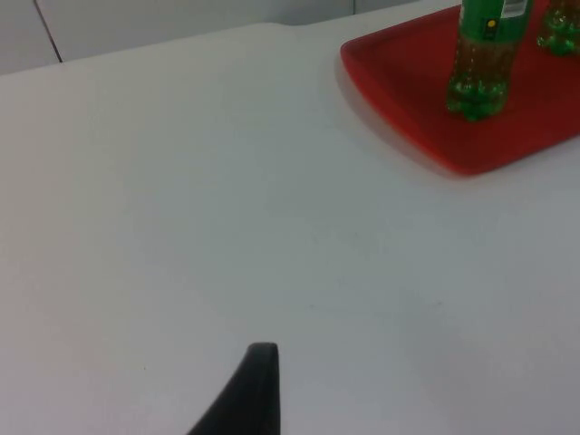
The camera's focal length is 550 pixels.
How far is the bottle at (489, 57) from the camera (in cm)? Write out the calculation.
True size ≈ 5.2 cm
Opposite edges: (456, 52), (512, 62)
Size in pixels = √((512 - 456)² + (62 - 52)²) = 57 px
Depth = focal length × true size / size in pixels = 550 × 5.2 / 57 = 50.2 cm
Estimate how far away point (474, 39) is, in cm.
51.6
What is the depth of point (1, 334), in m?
0.451
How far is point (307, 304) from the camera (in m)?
0.455
